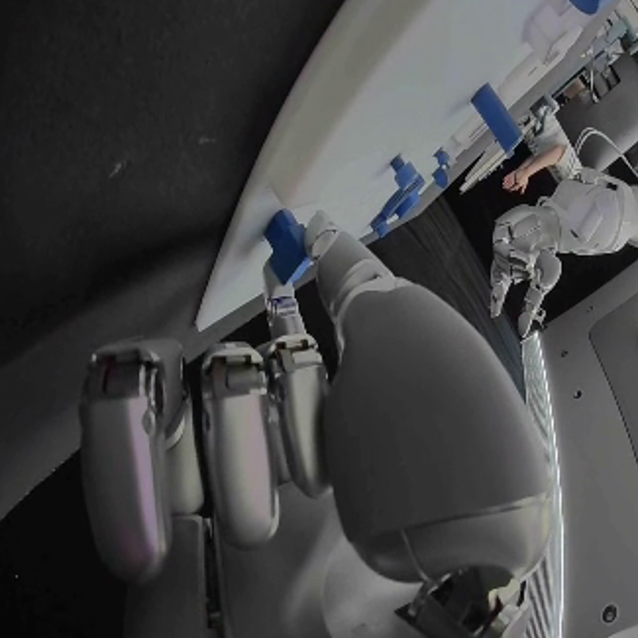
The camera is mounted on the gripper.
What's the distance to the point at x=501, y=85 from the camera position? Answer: 0.163 metres
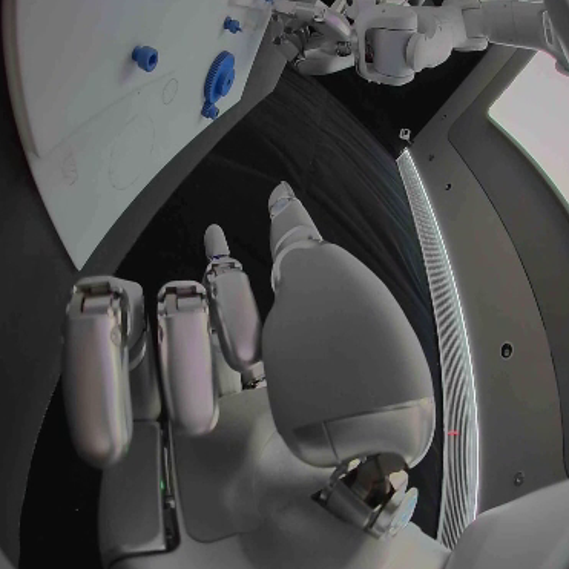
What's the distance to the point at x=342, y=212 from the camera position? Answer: 1.066 metres
